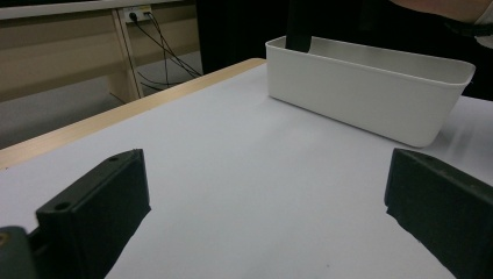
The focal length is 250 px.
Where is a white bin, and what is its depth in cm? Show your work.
Pixel: (388, 91)
Edge pixels: (268, 76), (453, 106)
Size in the image = sqrt((453 - 268)**2 + (106 - 76)**2) = 187 px
Physical size ~ 25.6 cm
Depth = focal length * physical size / size in the image = 250 * 25.6 / 187 = 34.2 cm
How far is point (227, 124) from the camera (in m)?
0.39
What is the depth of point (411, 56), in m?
0.36
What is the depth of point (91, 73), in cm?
147.0
